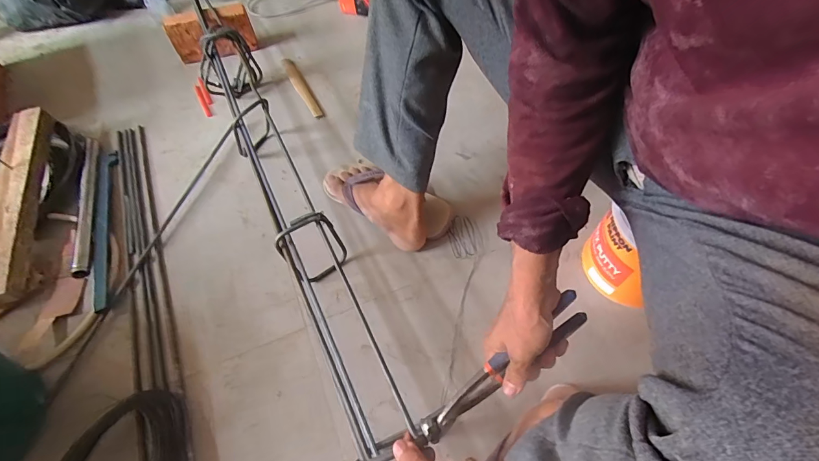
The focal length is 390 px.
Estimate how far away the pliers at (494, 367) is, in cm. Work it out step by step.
Edge pixels: (423, 436), (577, 296)
Real size across the view ≈ 22.7 cm
Apparent size = sqrt((577 - 423)^2 + (436 - 296)^2) = 208 px
Depth = focal length * real size / apparent size = 390 * 22.7 / 208 = 42.6 cm
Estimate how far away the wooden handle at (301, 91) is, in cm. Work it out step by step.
Edge pixels: (285, 58), (320, 118)
Real size across the view ≈ 16.4 cm
Apparent size = sqrt((320 - 285)^2 + (118 - 58)^2) = 69 px
Depth = focal length * real size / apparent size = 390 * 16.4 / 69 = 92.7 cm
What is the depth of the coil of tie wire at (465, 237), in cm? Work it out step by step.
Edge pixels: (464, 215), (464, 258)
Real size across the view ≈ 7.6 cm
Apparent size = 258 - 215 = 43 px
Depth = focal length * real size / apparent size = 390 * 7.6 / 43 = 68.9 cm
